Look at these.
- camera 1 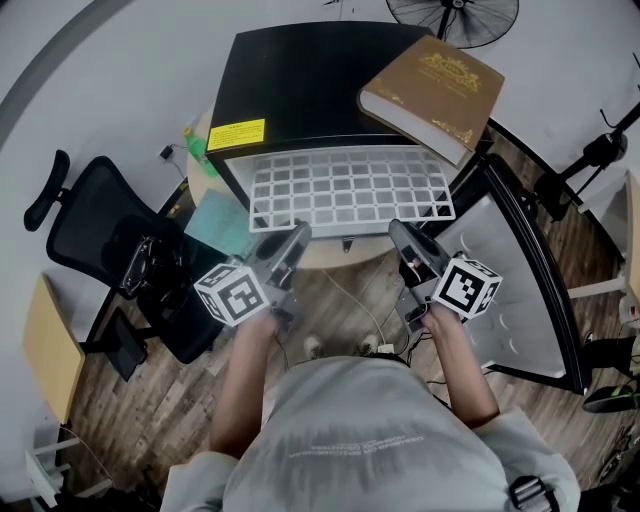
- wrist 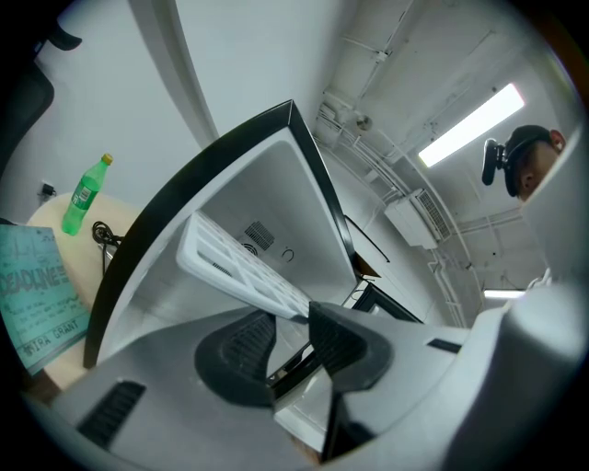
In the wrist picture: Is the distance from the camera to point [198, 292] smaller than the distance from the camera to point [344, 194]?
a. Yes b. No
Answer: a
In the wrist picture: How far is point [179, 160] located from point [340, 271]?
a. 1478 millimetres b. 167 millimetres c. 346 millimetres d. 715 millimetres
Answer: a
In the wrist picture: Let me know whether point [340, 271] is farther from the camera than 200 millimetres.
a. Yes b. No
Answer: a
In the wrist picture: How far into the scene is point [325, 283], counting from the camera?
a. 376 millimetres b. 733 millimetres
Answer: a
